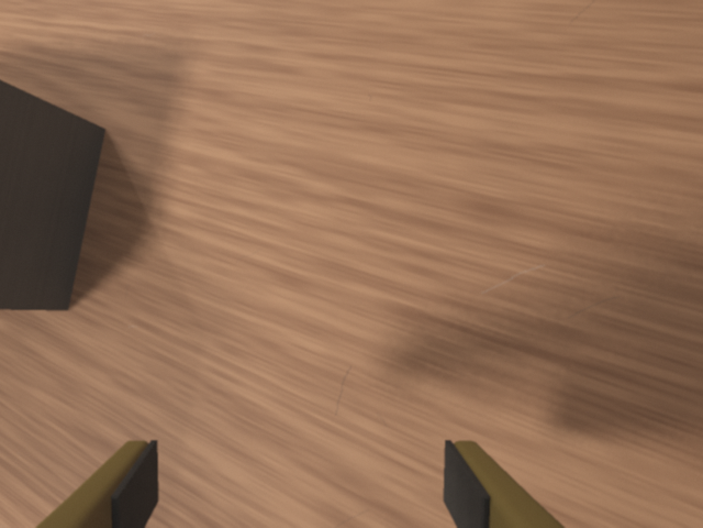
The distance from the camera to pixel (105, 321) comes out to 215 mm.
The distance from the camera to pixel (605, 372) comes out to 153 mm.
The vector from pixel (670, 474) to pixel (488, 146) has a length of 112 mm.
Along the camera's viewing axis, pixel (356, 118) is 187 mm out.
The 3D distance between pixel (105, 321) and pixel (356, 118) comes to 146 mm.
The distance between the lens and pixel (670, 474) is 146 mm.
Relative to the camera, pixel (282, 376) sits at a depth of 185 mm.
Along the camera's viewing axis, pixel (488, 146) is 170 mm out.
